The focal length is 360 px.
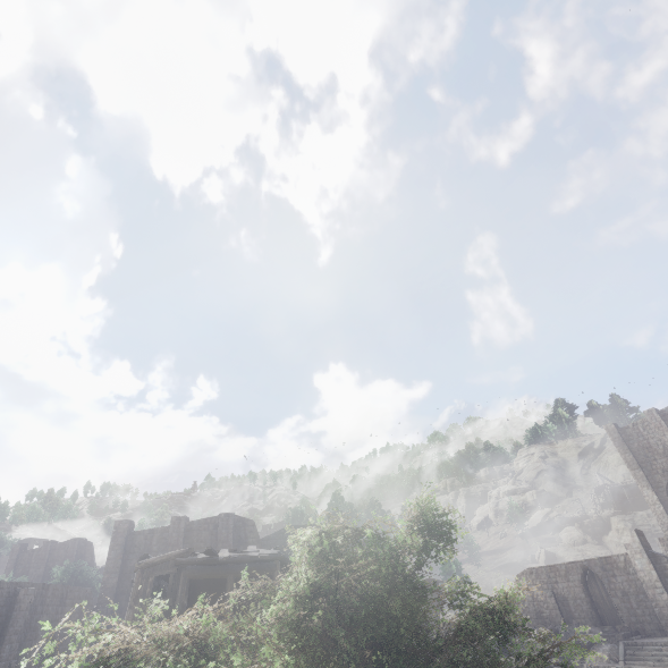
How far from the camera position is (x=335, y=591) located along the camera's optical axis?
4969 mm

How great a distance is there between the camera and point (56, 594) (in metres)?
24.2

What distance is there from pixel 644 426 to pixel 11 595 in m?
62.8

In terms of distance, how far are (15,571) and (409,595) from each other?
232 feet

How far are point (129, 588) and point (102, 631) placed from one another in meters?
34.6

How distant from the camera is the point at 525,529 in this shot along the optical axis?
8149 cm

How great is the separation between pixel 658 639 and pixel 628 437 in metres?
28.0

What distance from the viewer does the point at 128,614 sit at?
16.8 metres

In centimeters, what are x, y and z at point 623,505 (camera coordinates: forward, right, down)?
(6755, 5227, 3070)

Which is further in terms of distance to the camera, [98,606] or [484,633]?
[98,606]

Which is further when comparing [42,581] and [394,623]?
[42,581]

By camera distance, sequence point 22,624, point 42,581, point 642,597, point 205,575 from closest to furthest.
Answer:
point 205,575, point 22,624, point 642,597, point 42,581

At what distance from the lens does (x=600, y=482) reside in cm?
7377

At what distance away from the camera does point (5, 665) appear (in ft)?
65.0

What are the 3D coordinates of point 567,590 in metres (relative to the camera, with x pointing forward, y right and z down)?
(32.27, 20.11, 21.99)

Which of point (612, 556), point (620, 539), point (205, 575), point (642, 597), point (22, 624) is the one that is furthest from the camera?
point (620, 539)

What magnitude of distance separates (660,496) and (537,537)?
46.3 meters

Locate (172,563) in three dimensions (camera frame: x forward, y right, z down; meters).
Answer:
(18.32, -8.13, 11.41)

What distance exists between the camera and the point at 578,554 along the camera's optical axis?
210 feet

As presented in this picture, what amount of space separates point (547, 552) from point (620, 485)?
59.7 feet

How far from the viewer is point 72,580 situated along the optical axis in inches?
1625

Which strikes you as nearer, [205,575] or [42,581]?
[205,575]

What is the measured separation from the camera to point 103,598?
29.2 metres
